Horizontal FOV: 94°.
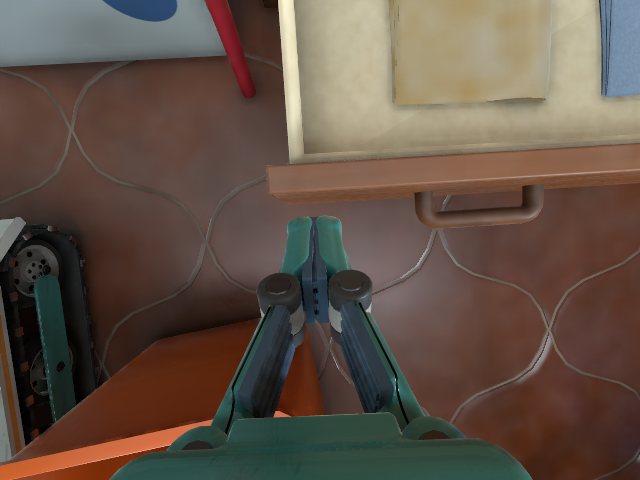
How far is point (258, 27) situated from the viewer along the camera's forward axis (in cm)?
45.0

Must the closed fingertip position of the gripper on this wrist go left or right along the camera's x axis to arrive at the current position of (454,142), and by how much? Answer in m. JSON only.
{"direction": "right", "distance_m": 0.166}

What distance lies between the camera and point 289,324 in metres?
0.10

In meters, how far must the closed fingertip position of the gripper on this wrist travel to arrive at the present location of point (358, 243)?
0.35

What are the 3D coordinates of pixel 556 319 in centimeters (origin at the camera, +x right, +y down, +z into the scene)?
(39.7, 13.3, 50.3)

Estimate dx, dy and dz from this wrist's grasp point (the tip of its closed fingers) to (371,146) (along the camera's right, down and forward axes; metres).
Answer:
(0.064, -0.120, 0.226)

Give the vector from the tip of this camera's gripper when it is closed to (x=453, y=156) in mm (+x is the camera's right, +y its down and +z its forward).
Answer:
(85, -58, 49)

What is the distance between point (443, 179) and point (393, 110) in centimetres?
21.0

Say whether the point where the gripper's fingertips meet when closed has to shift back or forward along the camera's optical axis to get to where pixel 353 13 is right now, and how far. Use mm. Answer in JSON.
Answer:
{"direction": "forward", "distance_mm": 213}

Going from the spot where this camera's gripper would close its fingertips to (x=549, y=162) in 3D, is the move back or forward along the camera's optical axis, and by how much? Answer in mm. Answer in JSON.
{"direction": "forward", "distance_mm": 51}

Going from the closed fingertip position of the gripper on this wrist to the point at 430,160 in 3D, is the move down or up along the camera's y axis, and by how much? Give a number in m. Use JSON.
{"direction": "up", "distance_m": 0.056}

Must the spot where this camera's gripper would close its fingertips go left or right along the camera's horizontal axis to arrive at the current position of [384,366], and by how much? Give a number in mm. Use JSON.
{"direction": "right", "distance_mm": 18}

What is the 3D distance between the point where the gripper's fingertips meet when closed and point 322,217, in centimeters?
1.7

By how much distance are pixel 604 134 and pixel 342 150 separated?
0.33 meters

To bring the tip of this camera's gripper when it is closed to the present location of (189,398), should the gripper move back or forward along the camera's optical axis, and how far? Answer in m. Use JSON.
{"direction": "forward", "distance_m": 0.144}

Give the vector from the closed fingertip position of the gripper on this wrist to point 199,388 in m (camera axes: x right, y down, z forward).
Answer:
(-0.117, 0.140, 0.159)

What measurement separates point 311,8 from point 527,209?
0.32m

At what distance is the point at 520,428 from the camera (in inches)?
20.34

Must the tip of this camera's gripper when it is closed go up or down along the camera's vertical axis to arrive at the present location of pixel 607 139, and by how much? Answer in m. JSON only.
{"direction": "up", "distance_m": 0.080}

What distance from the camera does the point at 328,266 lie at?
111 mm
